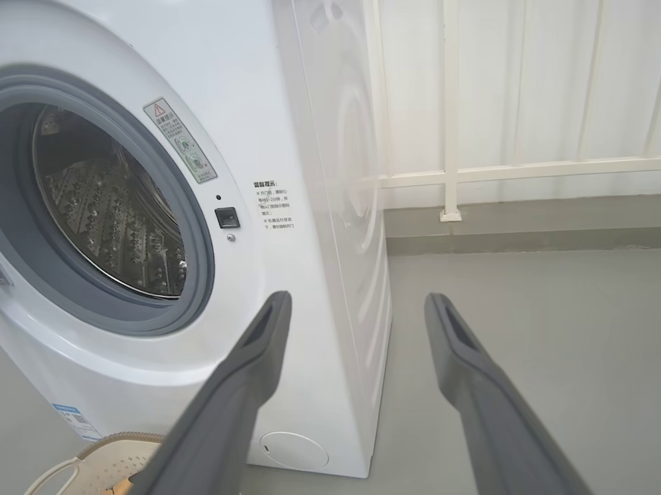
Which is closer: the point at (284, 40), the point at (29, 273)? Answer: Of the point at (284, 40) and the point at (29, 273), the shallower in depth is the point at (284, 40).
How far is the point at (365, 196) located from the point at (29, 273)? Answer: Straight-line distance, the point at (365, 196) to the point at (29, 273): 46.9 centimetres.
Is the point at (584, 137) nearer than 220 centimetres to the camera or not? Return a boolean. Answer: true
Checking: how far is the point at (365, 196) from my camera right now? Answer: Seen from the camera, the point at (365, 196) lies at a depth of 51.3 centimetres.
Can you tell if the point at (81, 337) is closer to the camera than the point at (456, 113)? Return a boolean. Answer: true
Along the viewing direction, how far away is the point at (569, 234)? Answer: The depth of the point at (569, 234) is 92.7 centimetres.
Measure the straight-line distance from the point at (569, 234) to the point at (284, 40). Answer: The segment joining the point at (569, 234) and the point at (284, 40) has a length of 99.6 centimetres.
